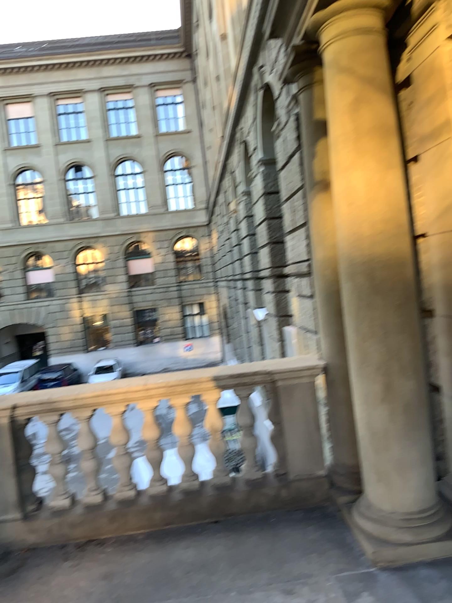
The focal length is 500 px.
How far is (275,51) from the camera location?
3.84 meters

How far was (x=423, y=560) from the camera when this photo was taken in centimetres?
270

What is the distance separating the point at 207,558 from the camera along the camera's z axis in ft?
9.78

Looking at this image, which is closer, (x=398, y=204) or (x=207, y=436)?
(x=398, y=204)

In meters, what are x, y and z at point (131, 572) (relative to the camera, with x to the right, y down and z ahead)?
(-0.54, 1.62, 2.92)

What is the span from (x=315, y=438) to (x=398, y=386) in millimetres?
953

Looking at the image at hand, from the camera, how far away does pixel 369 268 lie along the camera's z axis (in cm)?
276

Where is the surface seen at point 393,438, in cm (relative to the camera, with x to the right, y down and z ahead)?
(94, 80, 279)

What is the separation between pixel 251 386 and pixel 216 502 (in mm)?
834

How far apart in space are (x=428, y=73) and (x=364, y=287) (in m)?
1.29

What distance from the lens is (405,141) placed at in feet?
10.7

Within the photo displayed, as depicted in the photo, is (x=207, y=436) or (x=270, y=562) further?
(x=207, y=436)

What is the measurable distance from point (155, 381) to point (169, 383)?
110 millimetres

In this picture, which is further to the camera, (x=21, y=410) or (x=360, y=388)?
(x=21, y=410)

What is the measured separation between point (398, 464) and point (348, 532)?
587 mm

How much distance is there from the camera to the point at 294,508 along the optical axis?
3416mm

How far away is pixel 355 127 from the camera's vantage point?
109 inches

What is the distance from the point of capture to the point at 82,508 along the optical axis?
3.46 m

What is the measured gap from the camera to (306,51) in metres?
3.44

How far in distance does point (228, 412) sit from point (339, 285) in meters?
1.21

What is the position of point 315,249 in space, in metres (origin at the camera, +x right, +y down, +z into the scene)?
(0.64, -0.32, 3.53)
